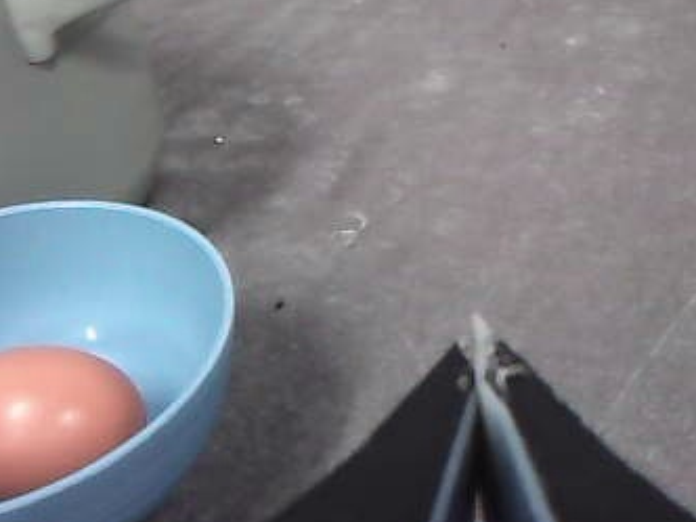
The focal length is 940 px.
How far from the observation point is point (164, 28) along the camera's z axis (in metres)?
0.595

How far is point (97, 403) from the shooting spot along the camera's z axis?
0.272m

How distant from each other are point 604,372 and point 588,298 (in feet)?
0.125

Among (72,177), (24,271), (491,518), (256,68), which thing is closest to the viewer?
(491,518)

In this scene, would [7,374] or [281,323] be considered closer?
[7,374]

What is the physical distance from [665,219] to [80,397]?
0.740 ft

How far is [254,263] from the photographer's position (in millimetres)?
383

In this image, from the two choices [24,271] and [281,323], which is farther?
[281,323]

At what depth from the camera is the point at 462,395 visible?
0.111 metres

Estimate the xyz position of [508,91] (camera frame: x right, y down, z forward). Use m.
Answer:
(0.082, -0.087, 0.475)

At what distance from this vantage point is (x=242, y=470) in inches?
11.74

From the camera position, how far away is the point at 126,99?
0.363 m

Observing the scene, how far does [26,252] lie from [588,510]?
0.262 meters

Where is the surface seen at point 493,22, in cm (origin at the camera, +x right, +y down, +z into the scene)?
(8.6, -14.2, 54.8)

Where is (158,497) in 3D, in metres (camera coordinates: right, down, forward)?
(-0.048, 0.060, 0.259)

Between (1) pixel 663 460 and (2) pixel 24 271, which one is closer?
(1) pixel 663 460

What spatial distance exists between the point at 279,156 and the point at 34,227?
0.155 meters

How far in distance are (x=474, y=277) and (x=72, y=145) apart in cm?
14.9

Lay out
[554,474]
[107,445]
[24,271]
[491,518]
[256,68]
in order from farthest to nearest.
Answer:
1. [256,68]
2. [24,271]
3. [107,445]
4. [491,518]
5. [554,474]

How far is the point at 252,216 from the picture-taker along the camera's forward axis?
0.410m

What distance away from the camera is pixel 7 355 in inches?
11.40

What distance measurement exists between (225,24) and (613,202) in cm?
30.5

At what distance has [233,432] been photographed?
311mm
